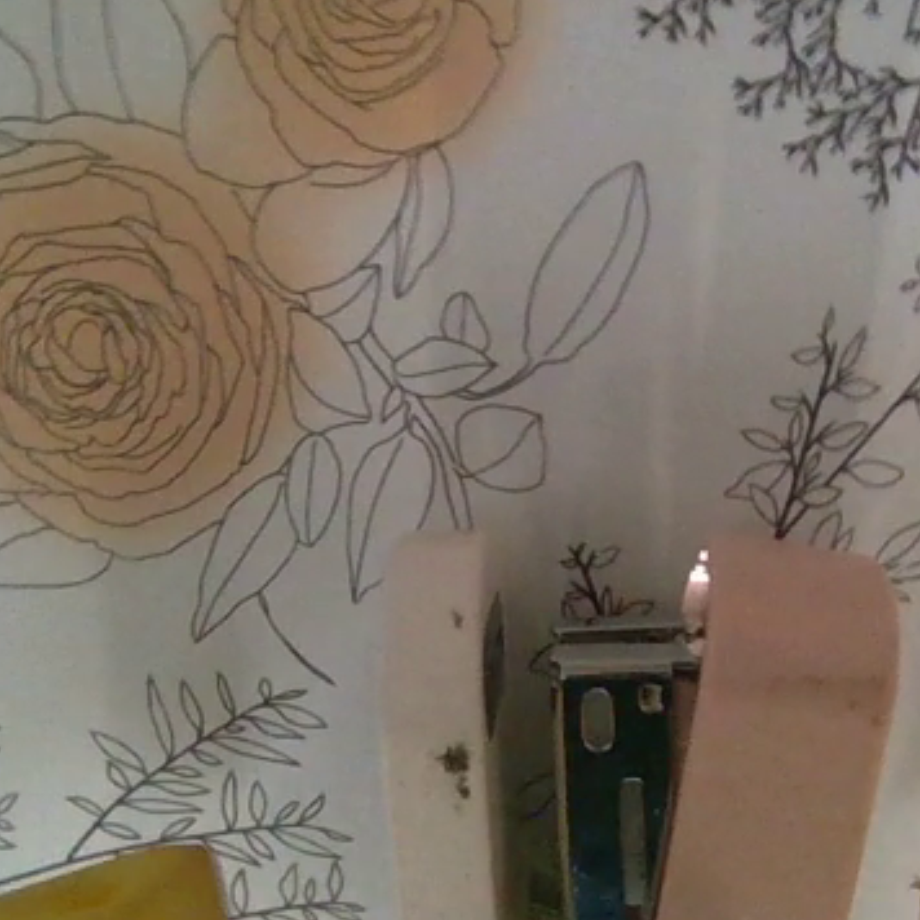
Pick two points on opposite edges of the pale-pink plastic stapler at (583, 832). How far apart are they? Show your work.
Physical span ≈ 3.7 cm
Edge pixels: (391, 832), (864, 832)
Span in the image = 864 - 391 = 473 px
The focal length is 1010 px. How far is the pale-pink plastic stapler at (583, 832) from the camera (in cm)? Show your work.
Distance = focal length × physical span / span in the image = 1010 × 3.7 / 473 = 7.9 cm
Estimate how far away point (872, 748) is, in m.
0.08
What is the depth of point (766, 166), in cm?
9.3
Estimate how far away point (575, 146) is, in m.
0.09
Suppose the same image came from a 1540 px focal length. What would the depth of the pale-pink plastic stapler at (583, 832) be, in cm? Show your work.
Distance = focal length × physical span / span in the image = 1540 × 3.7 / 473 = 12.0 cm
